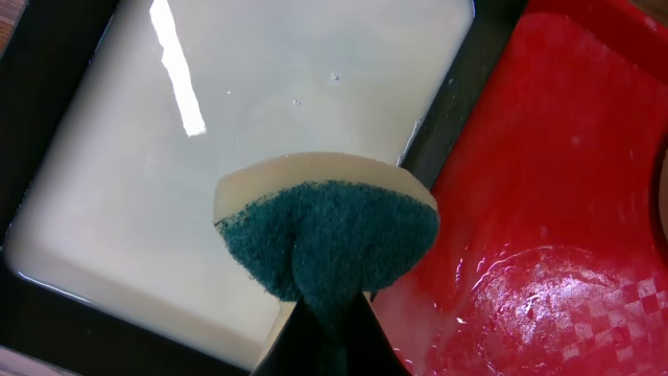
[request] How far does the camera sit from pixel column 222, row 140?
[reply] That's 18.5 cm.
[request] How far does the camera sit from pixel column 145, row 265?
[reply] That's 18.6 cm.
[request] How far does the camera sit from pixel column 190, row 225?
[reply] That's 18.7 cm.
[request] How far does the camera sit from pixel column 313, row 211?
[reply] That's 7.9 cm.
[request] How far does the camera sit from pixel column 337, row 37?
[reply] That's 18.6 cm.
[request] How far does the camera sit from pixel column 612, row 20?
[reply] That's 19.4 cm.
